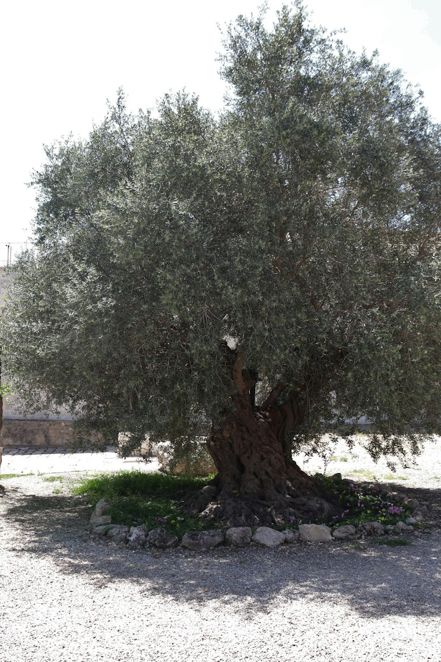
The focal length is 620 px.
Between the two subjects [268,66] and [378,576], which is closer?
[378,576]

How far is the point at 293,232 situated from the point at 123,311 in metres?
2.18

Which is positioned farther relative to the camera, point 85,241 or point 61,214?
point 61,214

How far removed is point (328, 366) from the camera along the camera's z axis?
868 cm

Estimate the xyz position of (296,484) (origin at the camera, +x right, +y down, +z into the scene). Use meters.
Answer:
(1.14, 2.32, 9.27)

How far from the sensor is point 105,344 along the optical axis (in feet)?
23.3

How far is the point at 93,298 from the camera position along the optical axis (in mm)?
7275

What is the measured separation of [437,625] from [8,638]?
10.8 ft

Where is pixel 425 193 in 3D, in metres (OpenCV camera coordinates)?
(3.08, -2.07, 9.35)

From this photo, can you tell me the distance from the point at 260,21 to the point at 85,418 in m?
5.93

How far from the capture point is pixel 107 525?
8.05 m

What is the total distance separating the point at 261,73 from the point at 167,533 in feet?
19.5

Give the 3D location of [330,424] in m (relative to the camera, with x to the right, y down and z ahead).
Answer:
(1.67, 1.43, 9.41)

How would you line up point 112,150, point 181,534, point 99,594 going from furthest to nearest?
point 112,150 > point 181,534 > point 99,594

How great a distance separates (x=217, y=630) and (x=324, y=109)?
19.9 feet

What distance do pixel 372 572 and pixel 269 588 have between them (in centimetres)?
121

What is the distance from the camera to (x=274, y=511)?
8.30 m

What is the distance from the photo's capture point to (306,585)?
5899 mm

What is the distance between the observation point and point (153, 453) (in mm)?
13788

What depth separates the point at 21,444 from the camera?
1872 centimetres

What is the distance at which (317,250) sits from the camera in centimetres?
754

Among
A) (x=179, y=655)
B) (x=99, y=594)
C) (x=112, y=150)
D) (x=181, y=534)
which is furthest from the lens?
(x=112, y=150)
